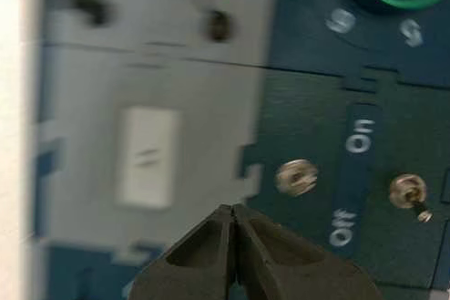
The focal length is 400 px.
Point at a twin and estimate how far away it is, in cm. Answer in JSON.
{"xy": [409, 193], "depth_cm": 18.9}
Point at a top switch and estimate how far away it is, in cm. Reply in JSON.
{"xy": [297, 177], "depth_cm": 19.4}
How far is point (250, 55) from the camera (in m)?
0.185
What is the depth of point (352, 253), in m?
0.200
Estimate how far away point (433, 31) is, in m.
0.179
